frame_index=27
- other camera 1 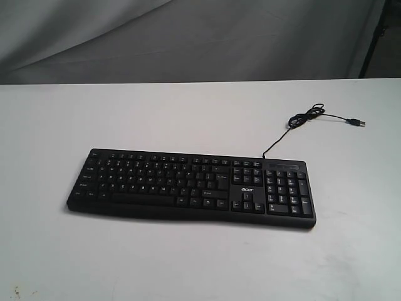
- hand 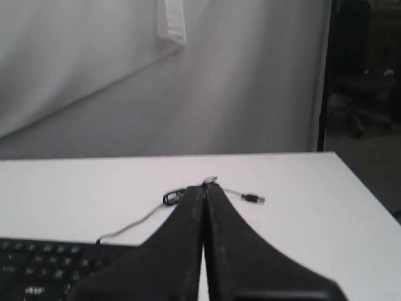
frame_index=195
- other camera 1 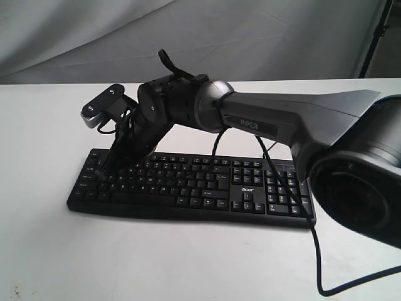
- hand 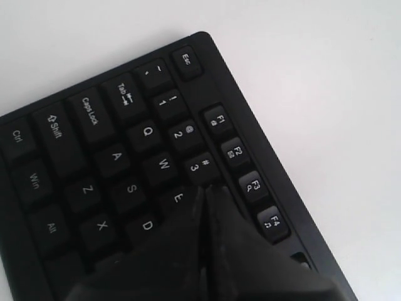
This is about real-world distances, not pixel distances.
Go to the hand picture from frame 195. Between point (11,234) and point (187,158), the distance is 0.091 meters.
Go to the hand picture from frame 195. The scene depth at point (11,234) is 0.150 meters.
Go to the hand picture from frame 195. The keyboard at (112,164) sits 0.154 meters from the camera.
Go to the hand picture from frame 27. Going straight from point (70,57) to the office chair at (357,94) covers 2.254 meters.
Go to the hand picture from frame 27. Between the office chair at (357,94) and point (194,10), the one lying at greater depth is the office chair at (357,94).
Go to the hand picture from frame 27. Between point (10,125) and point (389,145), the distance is 2.464 meters.
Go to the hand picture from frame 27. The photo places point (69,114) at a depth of 1.122 meters.
